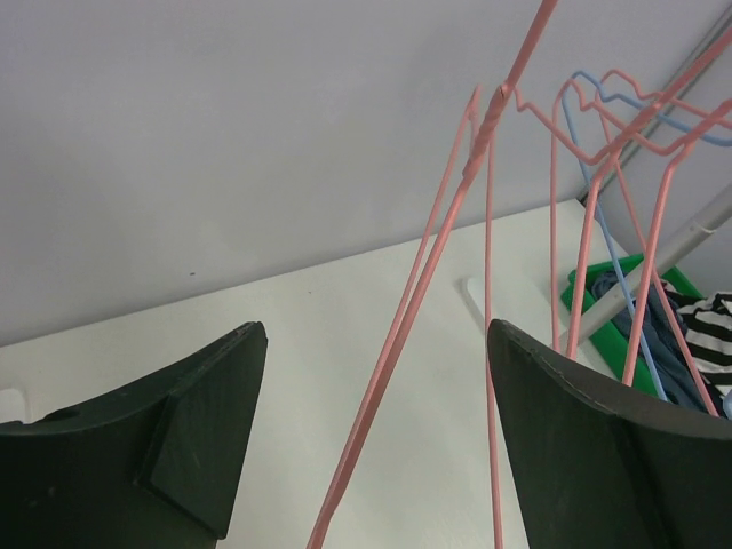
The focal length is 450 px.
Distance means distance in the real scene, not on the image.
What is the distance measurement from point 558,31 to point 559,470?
63.1cm

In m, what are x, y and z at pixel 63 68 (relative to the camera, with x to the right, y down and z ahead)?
(-0.244, -0.164, 0.349)

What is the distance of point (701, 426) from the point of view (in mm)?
68

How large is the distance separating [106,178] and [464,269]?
21.92 inches

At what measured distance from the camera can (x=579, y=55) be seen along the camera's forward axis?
628 mm

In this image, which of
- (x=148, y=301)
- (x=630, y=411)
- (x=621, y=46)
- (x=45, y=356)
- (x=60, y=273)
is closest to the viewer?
(x=630, y=411)

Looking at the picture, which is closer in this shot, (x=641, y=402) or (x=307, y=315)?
(x=641, y=402)

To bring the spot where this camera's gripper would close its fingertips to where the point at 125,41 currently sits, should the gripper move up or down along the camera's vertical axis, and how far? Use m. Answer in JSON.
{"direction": "up", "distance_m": 0.207}

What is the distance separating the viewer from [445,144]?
0.641m

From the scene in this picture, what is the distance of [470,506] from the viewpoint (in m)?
0.549

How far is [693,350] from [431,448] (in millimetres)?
450

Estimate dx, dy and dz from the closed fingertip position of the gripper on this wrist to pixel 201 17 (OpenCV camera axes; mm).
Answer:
(-142, -233, 218)

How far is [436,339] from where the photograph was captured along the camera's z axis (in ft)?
2.248

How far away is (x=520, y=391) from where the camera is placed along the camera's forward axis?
115mm

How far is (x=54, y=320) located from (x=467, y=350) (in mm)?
565

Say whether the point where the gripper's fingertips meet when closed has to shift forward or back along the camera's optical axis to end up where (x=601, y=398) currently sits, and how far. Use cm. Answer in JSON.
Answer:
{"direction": "back", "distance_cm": 6.5}

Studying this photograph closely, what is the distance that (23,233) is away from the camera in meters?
0.446

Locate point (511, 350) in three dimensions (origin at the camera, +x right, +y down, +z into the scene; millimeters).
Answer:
(39, 21, 123)

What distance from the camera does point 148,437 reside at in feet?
0.246

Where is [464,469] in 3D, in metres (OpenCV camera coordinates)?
(0.120, 0.251, 0.575)

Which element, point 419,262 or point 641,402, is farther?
point 419,262

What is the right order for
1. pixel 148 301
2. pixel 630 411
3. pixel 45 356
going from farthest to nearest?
pixel 148 301, pixel 45 356, pixel 630 411

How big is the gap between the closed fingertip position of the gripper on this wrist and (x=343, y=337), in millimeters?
509

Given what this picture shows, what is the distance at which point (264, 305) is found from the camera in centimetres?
65.4

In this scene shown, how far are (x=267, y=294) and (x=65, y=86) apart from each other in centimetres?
36.8

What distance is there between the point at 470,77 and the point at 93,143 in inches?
16.92

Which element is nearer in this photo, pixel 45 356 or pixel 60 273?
pixel 60 273
